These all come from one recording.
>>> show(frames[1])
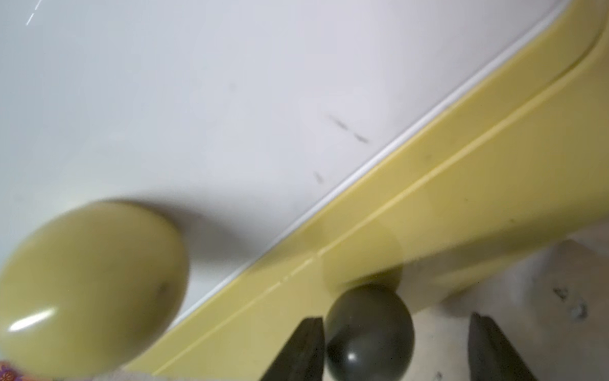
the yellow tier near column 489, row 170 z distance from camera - 7 centimetres
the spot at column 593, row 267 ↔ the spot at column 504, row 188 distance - 5 centimetres
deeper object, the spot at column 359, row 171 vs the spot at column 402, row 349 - the spot at column 402, row 349
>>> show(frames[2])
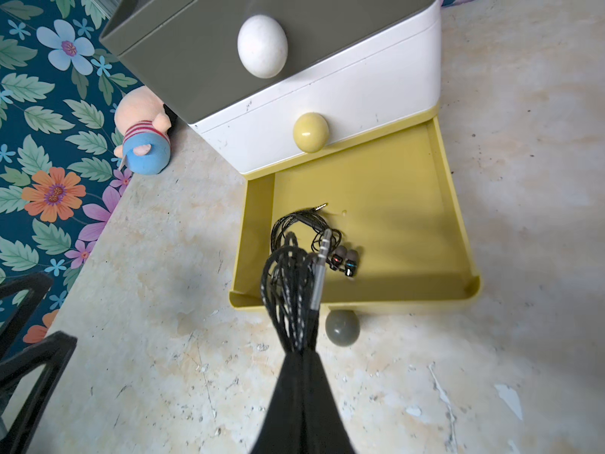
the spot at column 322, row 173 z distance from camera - 31 centimetres
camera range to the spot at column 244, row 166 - 25 centimetres
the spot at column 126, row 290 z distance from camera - 40 centimetres
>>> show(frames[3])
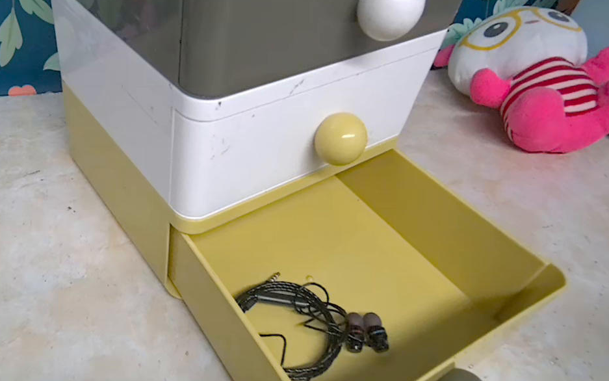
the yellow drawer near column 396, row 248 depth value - 38 centimetres
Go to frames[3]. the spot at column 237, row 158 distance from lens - 24 centimetres
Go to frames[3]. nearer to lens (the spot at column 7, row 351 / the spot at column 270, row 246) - the spot at column 7, row 351
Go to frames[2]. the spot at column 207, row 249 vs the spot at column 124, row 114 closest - the spot at column 207, row 249
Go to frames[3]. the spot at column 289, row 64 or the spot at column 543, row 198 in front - the spot at column 289, row 64
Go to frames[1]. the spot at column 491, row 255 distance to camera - 10 centimetres
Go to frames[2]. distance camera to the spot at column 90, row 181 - 56 centimetres
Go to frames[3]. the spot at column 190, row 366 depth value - 26 centimetres
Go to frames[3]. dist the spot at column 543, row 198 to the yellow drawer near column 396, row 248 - 19 centimetres
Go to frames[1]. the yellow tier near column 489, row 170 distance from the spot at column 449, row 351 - 8 centimetres
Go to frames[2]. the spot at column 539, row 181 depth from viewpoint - 22 centimetres
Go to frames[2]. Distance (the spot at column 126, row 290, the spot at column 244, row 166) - 31 centimetres
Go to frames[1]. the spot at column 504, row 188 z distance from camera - 7 centimetres
